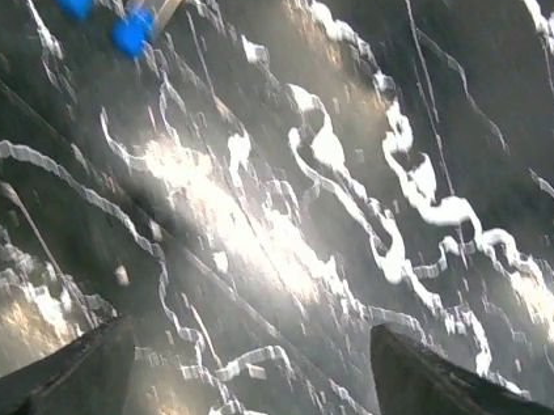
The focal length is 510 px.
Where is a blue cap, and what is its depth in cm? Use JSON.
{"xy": [135, 28], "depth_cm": 21.5}
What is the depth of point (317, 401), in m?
0.296
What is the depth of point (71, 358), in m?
0.106
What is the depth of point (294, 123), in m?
0.256
